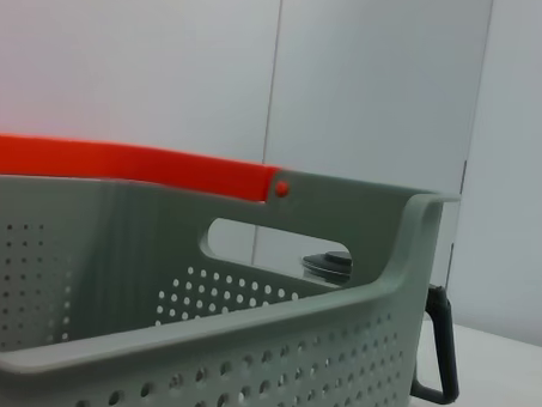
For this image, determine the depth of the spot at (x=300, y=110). 67.4 cm
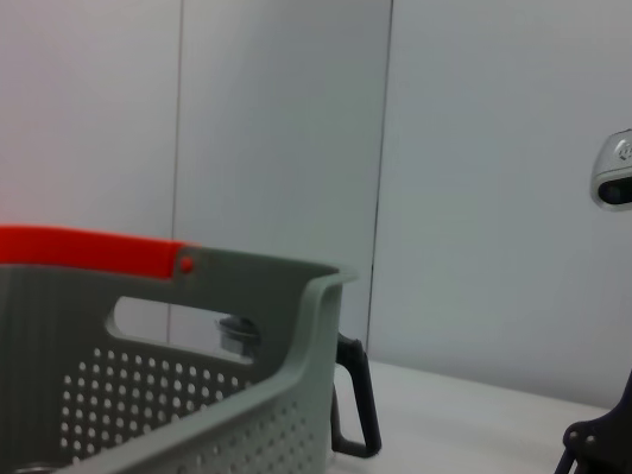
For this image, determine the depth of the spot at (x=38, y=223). 50.7 cm
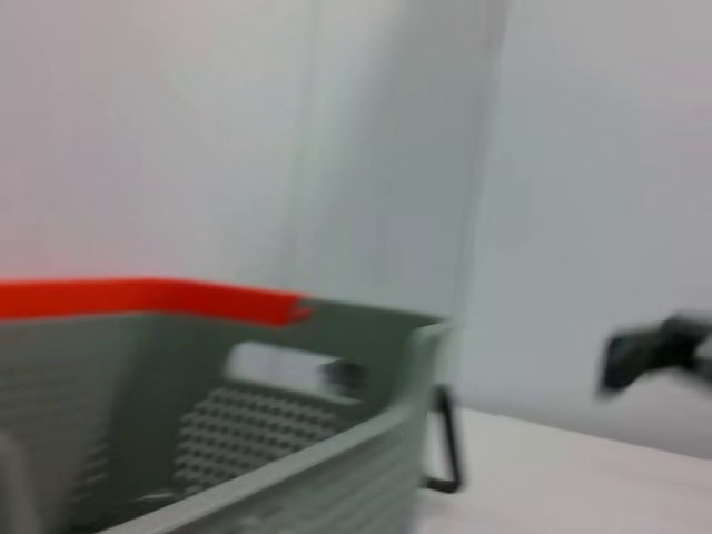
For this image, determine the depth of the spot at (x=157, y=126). 51.2 cm
